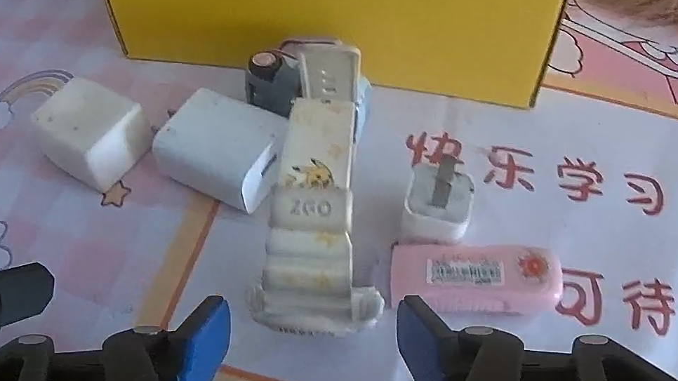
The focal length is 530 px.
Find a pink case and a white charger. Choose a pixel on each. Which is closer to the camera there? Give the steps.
Pink case: at (476, 278), depth ~ 18.3 cm
White charger: at (216, 158), depth ~ 21.4 cm
Comparison: 18.3 < 21.4
Answer: pink case
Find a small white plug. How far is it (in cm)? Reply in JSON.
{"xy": [437, 204], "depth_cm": 19.1}
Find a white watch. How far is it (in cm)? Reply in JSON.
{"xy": [314, 222], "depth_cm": 14.8}
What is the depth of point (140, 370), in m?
0.078
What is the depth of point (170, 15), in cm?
26.3
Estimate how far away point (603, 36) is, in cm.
29.6
